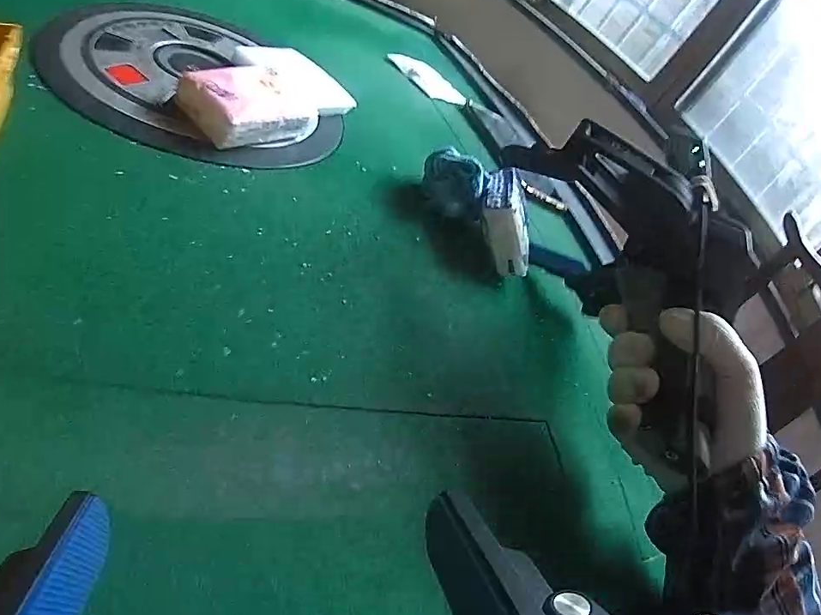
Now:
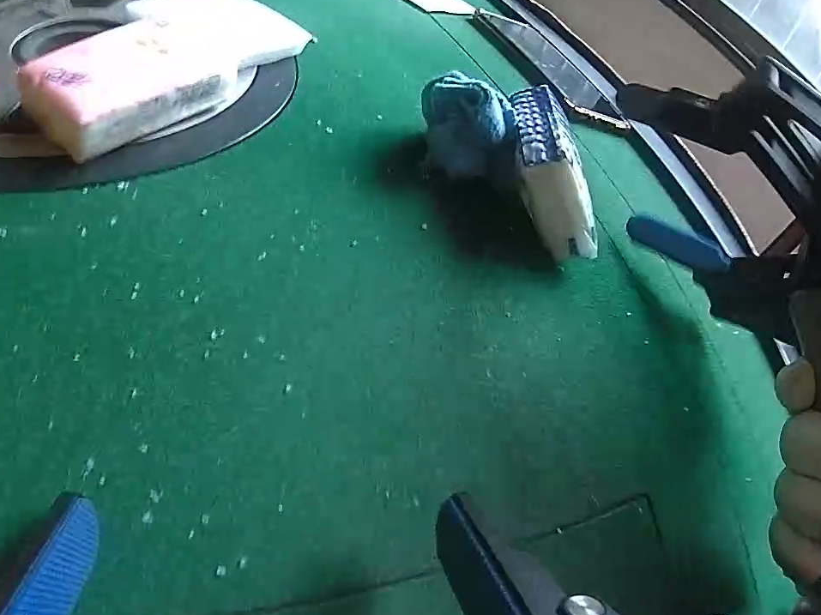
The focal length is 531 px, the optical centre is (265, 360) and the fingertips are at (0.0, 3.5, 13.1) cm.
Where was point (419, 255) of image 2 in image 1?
[415, 254]
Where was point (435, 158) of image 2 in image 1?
[436, 202]
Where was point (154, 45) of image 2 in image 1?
[271, 87]
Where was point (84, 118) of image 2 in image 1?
[233, 122]
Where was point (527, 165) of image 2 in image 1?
[487, 208]
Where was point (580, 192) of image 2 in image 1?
[518, 230]
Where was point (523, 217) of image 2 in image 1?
[482, 244]
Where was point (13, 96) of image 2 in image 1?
[166, 90]
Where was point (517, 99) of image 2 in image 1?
[493, 174]
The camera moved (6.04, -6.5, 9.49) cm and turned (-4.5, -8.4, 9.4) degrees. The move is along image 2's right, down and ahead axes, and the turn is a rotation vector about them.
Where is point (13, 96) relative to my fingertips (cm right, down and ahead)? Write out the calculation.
Same point in image 1: (166, 90)
Lens distortion: too large to triangulate
Depth by eye ≈ 19.4 cm
Right of the camera ≈ -11.1 cm
Down from the camera ≈ -11.7 cm
From the fingertips = (right, down, depth) - fingertips = (-11.1, -11.7, 19.4) - (0.0, 3.5, 13.1) = (-11.1, -15.2, 6.3) cm
Would the fingertips close on that exact spot? no
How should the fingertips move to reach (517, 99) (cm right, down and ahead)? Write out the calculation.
Same point in image 1: (493, 174)
Lens distortion: too large to triangulate
Depth by eye ≈ 19.9 cm
Right of the camera ≈ 11.4 cm
Down from the camera ≈ -11.8 cm
From the fingertips = (right, down, depth) - fingertips = (11.4, -11.8, 19.9) - (0.0, 3.5, 13.1) = (11.4, -15.3, 6.8) cm
Would the fingertips close on that exact spot? no
